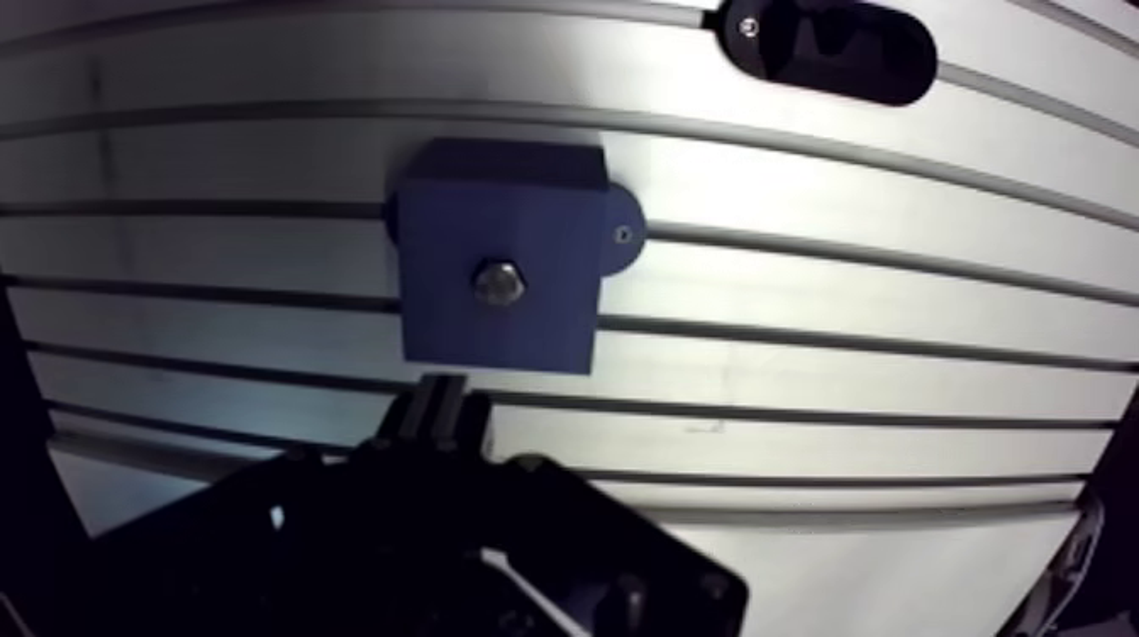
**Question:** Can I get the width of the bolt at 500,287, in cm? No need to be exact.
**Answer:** 2 centimetres

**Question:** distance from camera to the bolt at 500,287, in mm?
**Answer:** 232 millimetres

